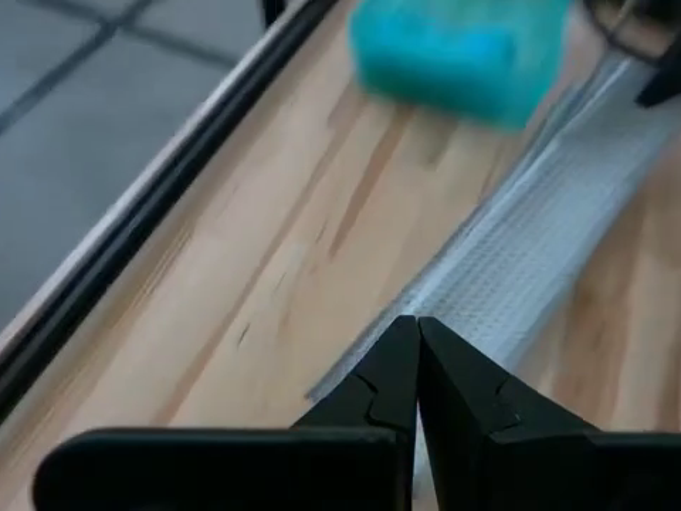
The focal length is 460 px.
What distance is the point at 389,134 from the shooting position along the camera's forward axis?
42.6 cm

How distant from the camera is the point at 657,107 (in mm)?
344

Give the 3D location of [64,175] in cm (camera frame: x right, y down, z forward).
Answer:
(-89.3, -26.1, 157.3)

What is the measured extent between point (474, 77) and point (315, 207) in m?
0.18

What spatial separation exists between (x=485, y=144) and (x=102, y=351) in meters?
0.35

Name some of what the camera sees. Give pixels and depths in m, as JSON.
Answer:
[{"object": "black frame rail", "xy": [138, 243], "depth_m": 0.372}]

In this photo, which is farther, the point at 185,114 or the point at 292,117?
the point at 185,114

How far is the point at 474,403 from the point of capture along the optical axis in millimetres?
64

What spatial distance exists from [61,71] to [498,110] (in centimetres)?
192.5

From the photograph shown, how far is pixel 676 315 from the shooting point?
1.076ft

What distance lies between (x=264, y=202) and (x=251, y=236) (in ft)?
0.11

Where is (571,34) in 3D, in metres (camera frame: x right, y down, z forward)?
(0.261, -0.250, 0.498)

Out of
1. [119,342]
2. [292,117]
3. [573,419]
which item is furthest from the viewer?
[292,117]

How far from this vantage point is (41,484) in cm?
3.9

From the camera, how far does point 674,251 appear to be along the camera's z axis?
35.4cm

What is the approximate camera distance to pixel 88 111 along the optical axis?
5.632 ft

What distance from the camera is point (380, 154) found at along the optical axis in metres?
0.41

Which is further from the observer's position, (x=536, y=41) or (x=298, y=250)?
(x=536, y=41)
